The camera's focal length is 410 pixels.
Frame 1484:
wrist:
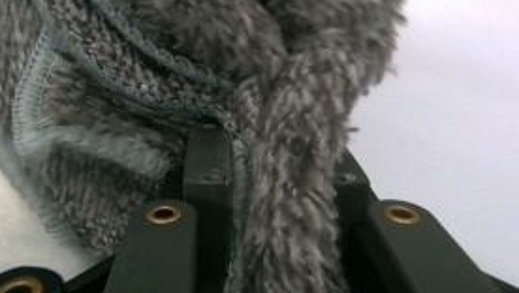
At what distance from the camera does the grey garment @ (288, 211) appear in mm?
Close to 73 millimeters.
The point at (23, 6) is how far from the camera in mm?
About 93 millimeters from the camera.
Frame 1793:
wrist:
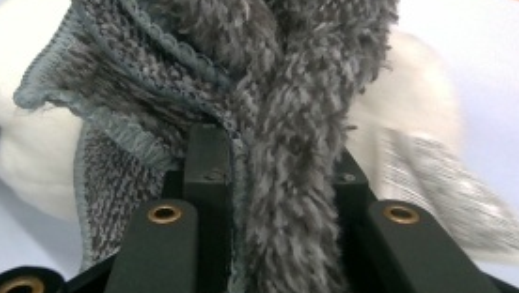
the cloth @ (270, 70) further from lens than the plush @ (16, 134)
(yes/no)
no
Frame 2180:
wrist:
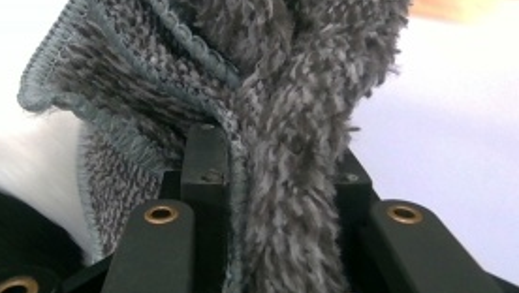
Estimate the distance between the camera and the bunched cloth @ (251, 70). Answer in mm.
About 93 millimeters.
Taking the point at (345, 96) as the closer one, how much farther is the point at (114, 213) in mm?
Estimated 32 millimeters.
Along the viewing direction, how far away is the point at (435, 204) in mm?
That's 243 millimeters.
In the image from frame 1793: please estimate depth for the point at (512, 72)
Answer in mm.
274 millimeters from the camera.
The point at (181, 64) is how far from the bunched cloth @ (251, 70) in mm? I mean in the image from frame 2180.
Somewhere around 17 millimeters.
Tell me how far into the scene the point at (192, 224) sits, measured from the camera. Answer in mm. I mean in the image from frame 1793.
The depth is 69 millimeters.
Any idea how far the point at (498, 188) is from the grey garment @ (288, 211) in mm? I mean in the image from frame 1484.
About 175 millimeters apart.
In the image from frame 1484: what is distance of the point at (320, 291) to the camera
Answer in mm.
Roughly 70 millimeters.
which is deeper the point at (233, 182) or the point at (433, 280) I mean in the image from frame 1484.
That would be the point at (233, 182).
